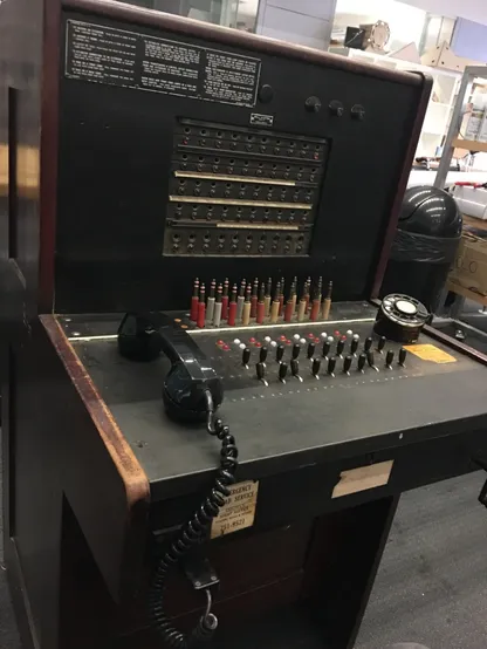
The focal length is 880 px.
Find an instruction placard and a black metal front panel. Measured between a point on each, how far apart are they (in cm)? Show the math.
Instruction placard: at (158, 65), depth ≈ 134.3 cm
Black metal front panel: at (146, 166), depth ≈ 140.2 cm
Offset in the image plane ≈ 14.6 cm
Depth offset = 140.2 − 134.3 = 5.9 cm
Distance = √(offset in the image plane² + depth offset²) = √(14.6² + 5.9²) = 15.7 cm
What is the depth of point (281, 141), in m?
1.510
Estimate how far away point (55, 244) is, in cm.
136.4
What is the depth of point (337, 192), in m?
1.604
